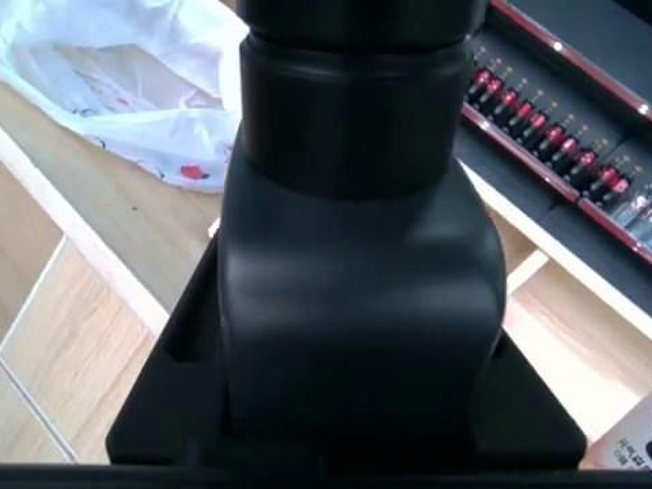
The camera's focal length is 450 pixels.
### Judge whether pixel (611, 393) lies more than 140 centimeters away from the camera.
no

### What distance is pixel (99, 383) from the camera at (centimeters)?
29.5 centimeters

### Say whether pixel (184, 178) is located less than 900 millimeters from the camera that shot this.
yes

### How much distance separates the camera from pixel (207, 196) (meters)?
0.437 meters

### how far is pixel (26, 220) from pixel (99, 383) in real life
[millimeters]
927 millimeters

